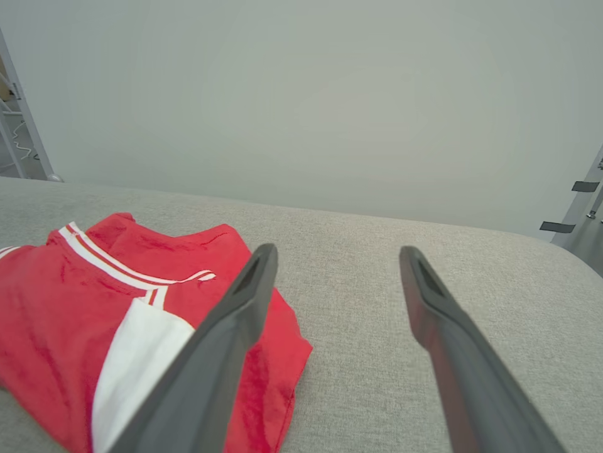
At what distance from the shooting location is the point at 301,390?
21.0cm

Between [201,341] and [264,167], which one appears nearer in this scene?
[201,341]

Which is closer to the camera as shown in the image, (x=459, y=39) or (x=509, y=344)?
(x=509, y=344)

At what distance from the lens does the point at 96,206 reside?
16.50 inches

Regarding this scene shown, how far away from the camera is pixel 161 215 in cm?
40.4

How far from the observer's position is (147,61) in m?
0.601

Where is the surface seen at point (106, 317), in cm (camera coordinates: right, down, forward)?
(-13.7, 6.4, 22.5)

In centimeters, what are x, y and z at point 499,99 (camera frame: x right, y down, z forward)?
(34.1, -21.9, 49.8)

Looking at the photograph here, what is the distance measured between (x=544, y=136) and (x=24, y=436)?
2.429ft

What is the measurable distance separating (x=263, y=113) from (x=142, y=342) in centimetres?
49.9

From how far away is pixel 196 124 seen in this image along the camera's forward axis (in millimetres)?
648

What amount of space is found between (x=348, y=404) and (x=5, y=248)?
14.09 inches

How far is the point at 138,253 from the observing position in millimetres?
297

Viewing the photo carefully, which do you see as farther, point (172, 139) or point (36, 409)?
point (172, 139)

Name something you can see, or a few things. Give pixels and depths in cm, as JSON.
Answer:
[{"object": "pale wall panel", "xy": [328, 106], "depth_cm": 56.9}]

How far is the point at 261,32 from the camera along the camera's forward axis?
529 millimetres

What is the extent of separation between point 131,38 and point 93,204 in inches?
14.18

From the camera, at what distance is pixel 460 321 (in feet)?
0.236
